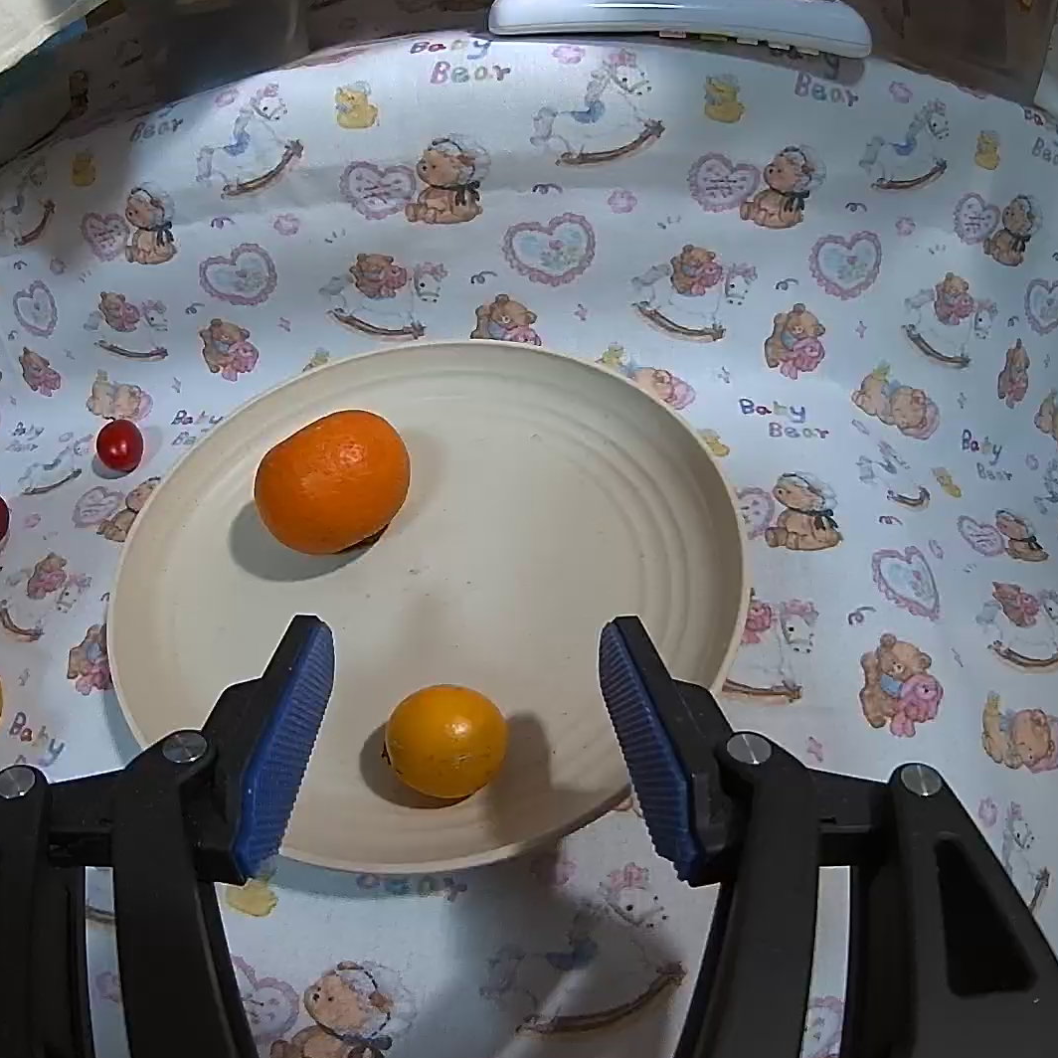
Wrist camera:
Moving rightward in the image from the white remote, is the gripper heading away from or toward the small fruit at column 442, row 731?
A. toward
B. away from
B. away from
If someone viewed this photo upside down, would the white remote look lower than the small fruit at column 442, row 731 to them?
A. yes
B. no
A. yes
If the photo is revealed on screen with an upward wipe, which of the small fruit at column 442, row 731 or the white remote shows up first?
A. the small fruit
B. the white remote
A. the small fruit
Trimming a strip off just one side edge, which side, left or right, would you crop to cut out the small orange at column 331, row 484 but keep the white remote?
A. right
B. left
B. left
